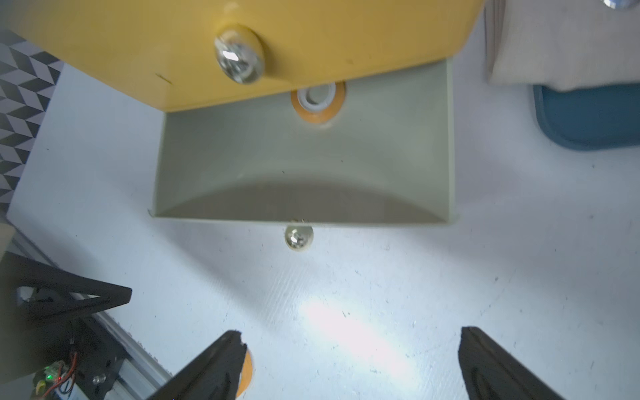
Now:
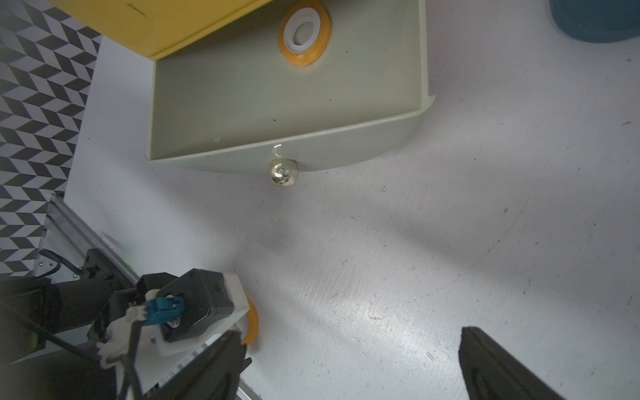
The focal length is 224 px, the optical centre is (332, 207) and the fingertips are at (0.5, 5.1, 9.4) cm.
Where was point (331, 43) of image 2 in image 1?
[344, 108]
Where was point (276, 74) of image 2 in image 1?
[286, 127]
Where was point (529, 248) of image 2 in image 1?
[514, 315]
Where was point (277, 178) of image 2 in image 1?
[292, 242]
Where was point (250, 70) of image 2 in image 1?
[260, 119]
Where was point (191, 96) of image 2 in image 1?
[200, 147]
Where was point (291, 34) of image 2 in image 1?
[304, 91]
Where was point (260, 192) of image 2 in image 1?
[259, 235]
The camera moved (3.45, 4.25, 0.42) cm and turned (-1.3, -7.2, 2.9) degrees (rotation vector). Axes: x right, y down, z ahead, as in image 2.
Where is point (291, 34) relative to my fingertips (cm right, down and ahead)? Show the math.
In image 1: (304, 91)
Lens distortion: small
With the camera's turn undone = (304, 91) rotated by (1.3, 7.2, -2.9) degrees = (326, 86)
Disparity in y = 86 - 34 = 52 px
Pixels from centre = 86 - 207 = -121 px
Depth = (focal length * move down - pixels from centre * move ahead) / disparity = (224 * 4.25 - (-121) * 0.42) / 52 = (952 - (-50.82)) / 52 = 1002.82 / 52 = 19.3 cm
Right of the camera ≈ -3.6 cm
Down from the camera ≈ -14.0 cm
From the fingertips = (right, down, depth) - fingertips = (-3.6, -14.0, 19.3) - (0.5, 5.1, 9.4) = (-4.1, -19.1, 9.9) cm
If I closed now, would that point be between the fingertips? no
